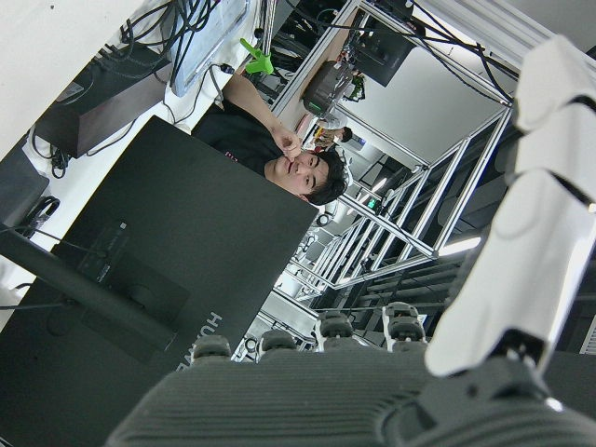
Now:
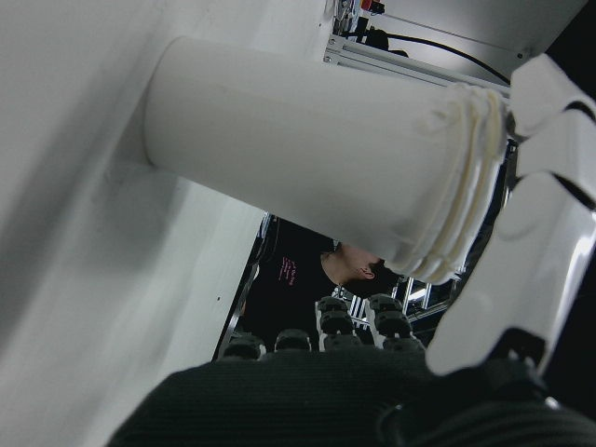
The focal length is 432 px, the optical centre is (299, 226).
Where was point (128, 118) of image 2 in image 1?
out of view
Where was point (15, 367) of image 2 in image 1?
out of view
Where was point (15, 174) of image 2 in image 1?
out of view
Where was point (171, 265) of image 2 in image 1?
out of view
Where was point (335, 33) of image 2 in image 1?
out of view
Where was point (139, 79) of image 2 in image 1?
out of view
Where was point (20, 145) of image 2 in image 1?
out of view
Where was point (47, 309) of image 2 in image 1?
out of view
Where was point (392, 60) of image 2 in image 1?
out of view
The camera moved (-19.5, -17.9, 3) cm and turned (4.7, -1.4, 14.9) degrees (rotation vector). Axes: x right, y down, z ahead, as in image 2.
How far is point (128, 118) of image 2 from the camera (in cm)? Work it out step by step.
Same point in image 1: out of view, so can't triangulate
Depth ≈ 14.3 cm
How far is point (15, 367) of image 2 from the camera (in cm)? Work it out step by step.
Same point in image 1: out of view, so can't triangulate
Depth ≈ 12.2 cm
